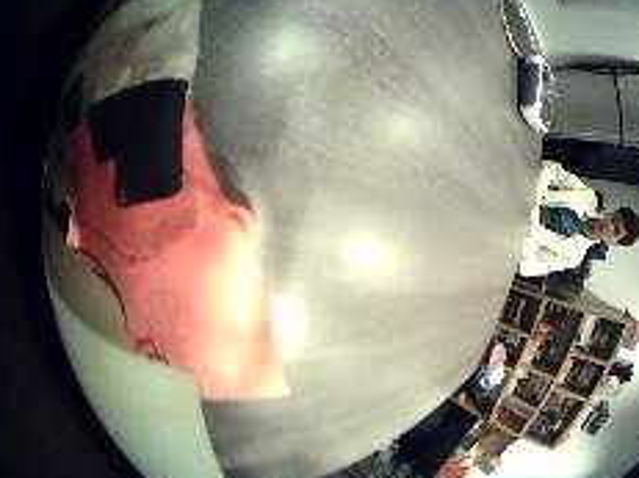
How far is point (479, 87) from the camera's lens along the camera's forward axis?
17.4 cm

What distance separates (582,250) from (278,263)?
1293 mm

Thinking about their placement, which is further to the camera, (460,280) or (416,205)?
(460,280)

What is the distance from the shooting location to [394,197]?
17.3cm

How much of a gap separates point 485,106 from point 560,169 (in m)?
1.011

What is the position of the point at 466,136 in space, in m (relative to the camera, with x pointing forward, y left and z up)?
(0.187, -0.167, 0.126)

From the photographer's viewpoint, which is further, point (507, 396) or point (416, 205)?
point (507, 396)

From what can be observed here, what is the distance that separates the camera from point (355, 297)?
0.186m

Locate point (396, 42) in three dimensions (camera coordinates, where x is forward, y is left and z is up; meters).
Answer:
(0.129, -0.049, 0.174)

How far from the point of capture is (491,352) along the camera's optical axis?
98.9 centimetres

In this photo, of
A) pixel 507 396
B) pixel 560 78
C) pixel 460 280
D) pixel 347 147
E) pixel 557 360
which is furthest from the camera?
pixel 507 396

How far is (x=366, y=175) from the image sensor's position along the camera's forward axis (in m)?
0.158

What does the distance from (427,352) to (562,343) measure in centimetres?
205.6

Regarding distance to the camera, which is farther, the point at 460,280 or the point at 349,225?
the point at 460,280

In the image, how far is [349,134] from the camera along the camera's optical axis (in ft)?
0.474

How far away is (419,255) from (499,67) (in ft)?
1.137

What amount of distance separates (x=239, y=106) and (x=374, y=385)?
0.306 meters

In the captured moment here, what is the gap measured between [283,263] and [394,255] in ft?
0.333

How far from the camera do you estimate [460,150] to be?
0.189 metres

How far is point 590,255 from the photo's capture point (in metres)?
0.628

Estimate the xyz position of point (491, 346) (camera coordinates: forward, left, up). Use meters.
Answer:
(1.021, -1.081, -0.820)

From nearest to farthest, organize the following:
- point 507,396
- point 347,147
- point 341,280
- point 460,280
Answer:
1. point 347,147
2. point 341,280
3. point 460,280
4. point 507,396

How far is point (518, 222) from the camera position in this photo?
12.61 inches
